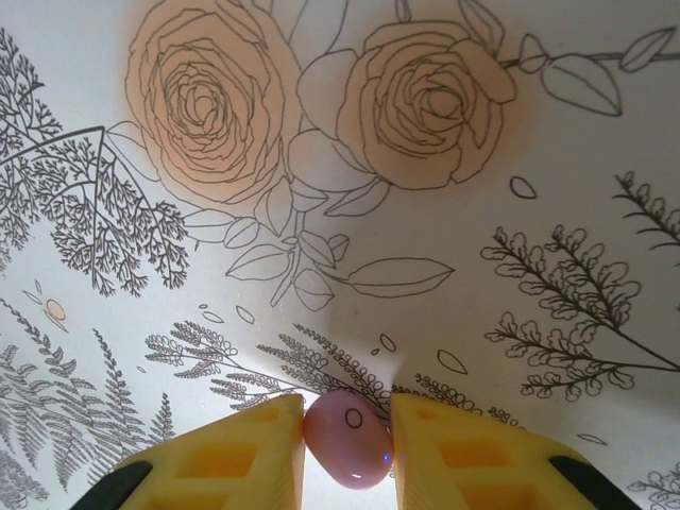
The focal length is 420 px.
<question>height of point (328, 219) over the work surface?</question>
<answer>0.0 centimeters</answer>
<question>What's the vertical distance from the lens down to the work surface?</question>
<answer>6.9 centimeters</answer>
